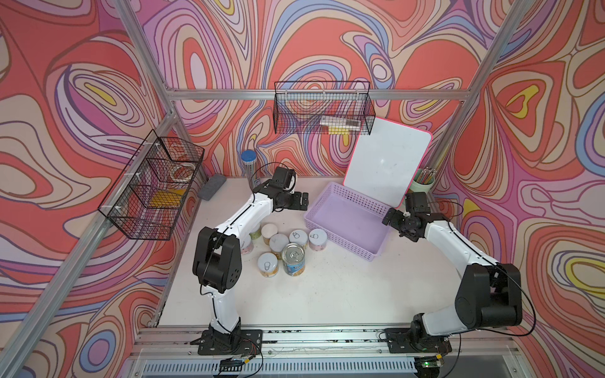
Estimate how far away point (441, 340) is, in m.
0.684
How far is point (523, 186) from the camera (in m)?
0.701
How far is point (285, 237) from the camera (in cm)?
91.3
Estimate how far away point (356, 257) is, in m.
0.939
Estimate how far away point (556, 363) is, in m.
0.627
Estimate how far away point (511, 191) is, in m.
0.743
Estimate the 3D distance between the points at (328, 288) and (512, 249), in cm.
61.8
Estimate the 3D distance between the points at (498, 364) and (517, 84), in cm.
88.3
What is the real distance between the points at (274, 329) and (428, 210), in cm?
63.5
